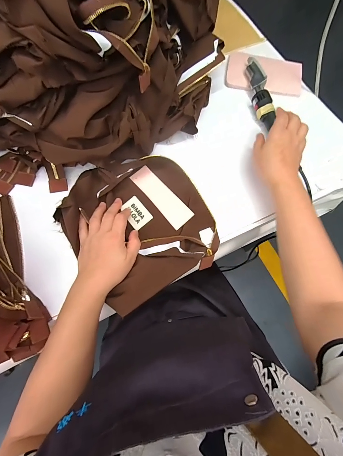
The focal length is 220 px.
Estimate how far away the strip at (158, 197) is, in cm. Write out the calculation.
Endpoints: (138, 170), (185, 223)
True size ≈ 13.9 cm
Size in pixels = √((185 - 138)² + (223 - 170)²) = 71 px
Depth = focal length × true size / size in pixels = 220 × 13.9 / 71 = 43.1 cm
